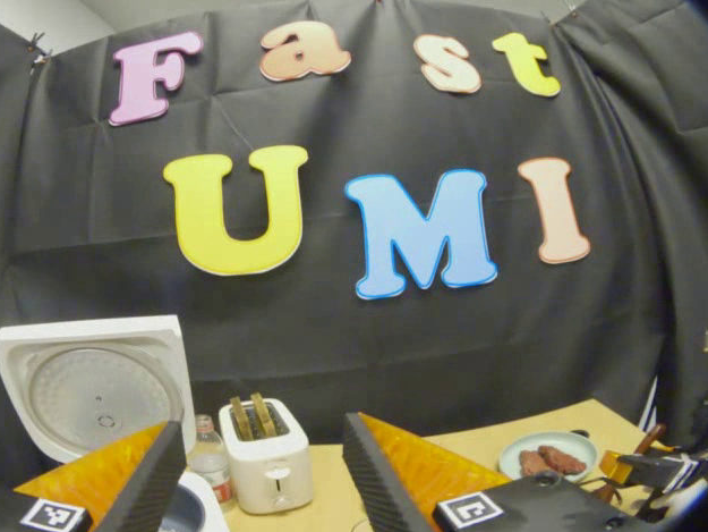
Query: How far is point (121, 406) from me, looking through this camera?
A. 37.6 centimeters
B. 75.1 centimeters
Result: A
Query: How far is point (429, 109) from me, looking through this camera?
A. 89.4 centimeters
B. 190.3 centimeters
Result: A
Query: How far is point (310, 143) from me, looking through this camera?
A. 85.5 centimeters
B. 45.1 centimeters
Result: A
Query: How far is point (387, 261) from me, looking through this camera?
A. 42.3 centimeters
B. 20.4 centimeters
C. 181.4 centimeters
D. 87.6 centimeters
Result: D
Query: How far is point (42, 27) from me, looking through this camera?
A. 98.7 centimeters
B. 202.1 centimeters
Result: A
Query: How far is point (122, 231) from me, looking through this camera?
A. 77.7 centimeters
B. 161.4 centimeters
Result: A
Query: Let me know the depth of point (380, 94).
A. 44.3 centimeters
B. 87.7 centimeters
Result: B
